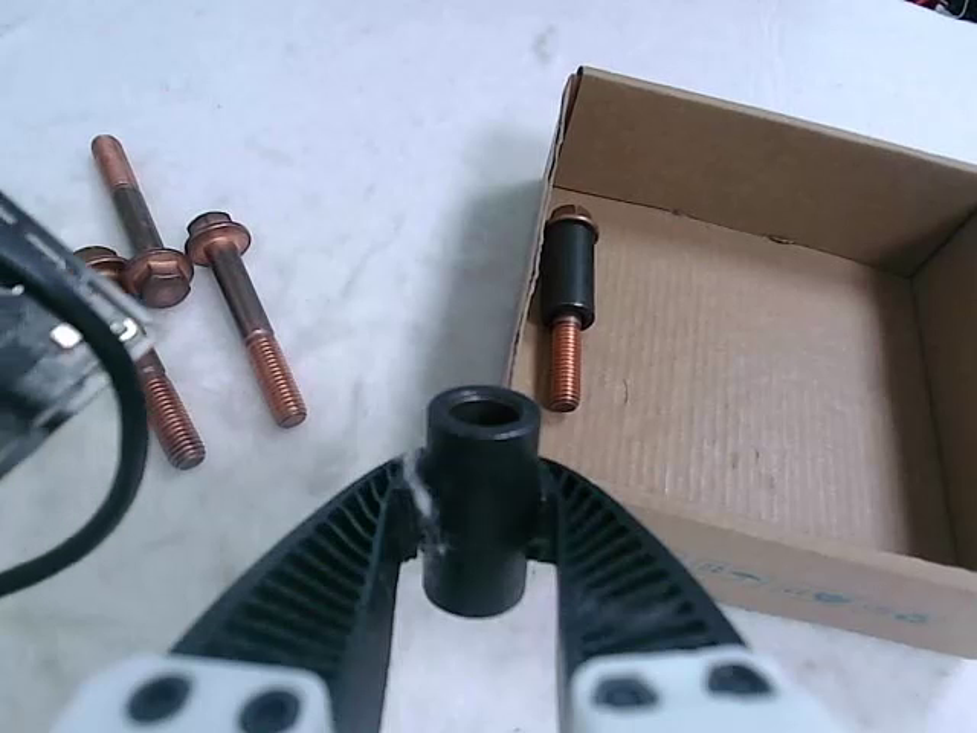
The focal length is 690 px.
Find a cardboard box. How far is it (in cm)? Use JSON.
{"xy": [731, 154], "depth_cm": 24.2}
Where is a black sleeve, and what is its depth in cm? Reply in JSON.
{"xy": [481, 497], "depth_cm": 11.3}
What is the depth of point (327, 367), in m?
0.22
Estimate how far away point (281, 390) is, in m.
0.20
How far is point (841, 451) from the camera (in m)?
0.24
